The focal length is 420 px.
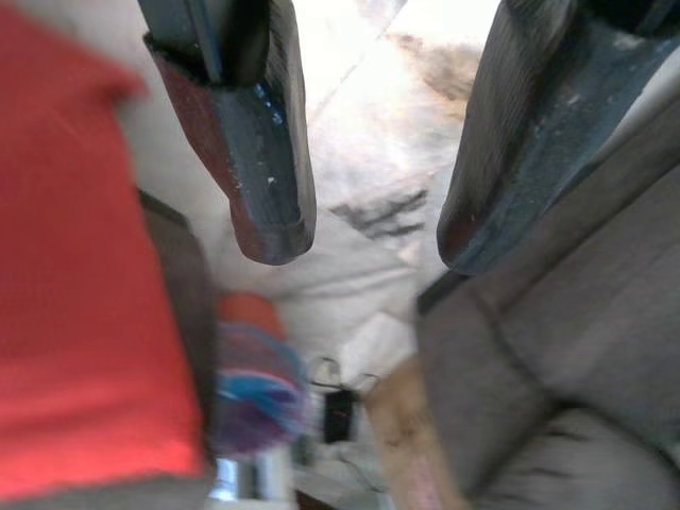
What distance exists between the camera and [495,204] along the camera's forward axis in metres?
0.069

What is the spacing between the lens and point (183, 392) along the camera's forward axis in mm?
354

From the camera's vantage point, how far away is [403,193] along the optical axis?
0.863 m

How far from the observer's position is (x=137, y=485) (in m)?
0.358

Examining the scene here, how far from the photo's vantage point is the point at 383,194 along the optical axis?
857 millimetres

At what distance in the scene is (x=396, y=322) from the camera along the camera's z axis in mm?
1080

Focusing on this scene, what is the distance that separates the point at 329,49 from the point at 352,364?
2.586 ft

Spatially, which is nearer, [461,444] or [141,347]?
[141,347]

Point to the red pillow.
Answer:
(75, 287)

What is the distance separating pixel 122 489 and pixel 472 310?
0.689 m

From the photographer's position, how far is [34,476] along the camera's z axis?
0.905ft

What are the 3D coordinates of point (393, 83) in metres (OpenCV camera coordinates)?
(0.090, -0.310, 0.729)

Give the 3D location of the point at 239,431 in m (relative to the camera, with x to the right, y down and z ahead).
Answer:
(-0.214, 0.358, 0.874)

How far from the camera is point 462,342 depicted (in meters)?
0.851

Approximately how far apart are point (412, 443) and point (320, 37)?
90.7 cm

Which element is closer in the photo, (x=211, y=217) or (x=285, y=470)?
(x=211, y=217)

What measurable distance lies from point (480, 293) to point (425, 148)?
12.60 inches

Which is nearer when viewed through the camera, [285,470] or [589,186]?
[589,186]
